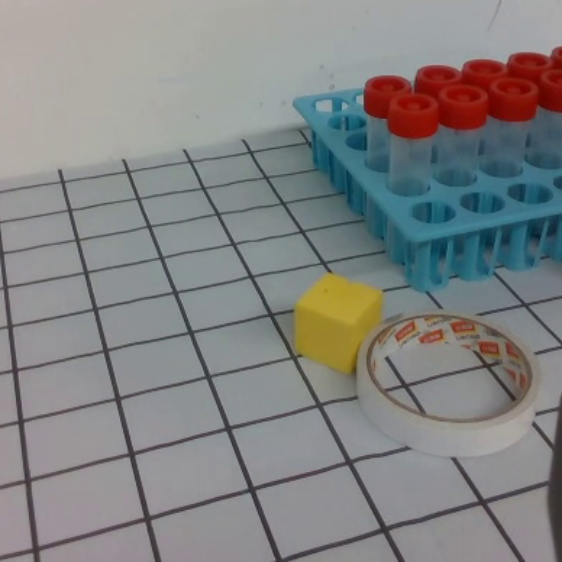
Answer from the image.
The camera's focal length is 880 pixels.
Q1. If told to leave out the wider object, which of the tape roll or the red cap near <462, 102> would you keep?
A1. the red cap

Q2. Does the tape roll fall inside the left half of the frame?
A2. no

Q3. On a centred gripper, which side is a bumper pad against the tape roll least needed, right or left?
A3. left

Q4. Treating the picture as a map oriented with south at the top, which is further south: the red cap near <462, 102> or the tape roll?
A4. the red cap

